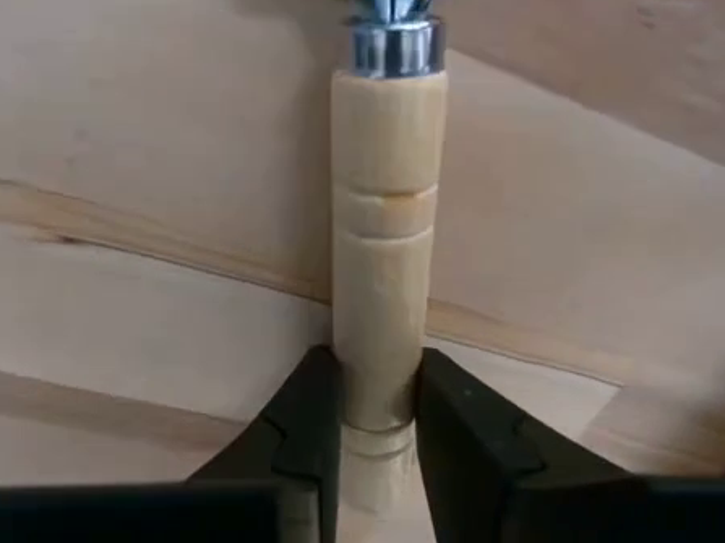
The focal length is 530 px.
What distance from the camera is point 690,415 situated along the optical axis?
139 mm

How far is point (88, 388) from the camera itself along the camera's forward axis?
11.3cm

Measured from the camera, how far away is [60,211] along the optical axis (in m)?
0.09

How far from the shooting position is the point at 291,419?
0.07 meters

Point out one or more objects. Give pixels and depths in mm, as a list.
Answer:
- wooden tool handle [390,179]: 80 mm

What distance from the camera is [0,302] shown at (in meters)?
0.10

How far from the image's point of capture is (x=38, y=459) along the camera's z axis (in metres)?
0.12

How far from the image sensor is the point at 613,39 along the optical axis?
0.281 feet

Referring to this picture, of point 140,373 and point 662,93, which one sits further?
point 140,373

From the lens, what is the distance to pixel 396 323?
0.301 feet

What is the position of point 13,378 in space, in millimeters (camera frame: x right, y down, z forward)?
(-76, 23, 109)

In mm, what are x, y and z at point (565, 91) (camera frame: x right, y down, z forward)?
(34, -30, 89)

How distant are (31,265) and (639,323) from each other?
12.7 centimetres

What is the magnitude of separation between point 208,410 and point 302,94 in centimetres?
7.5

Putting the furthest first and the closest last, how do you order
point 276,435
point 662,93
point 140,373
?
1. point 140,373
2. point 662,93
3. point 276,435

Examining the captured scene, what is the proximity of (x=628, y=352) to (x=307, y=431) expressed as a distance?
0.09 meters

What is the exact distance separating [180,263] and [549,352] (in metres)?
0.08
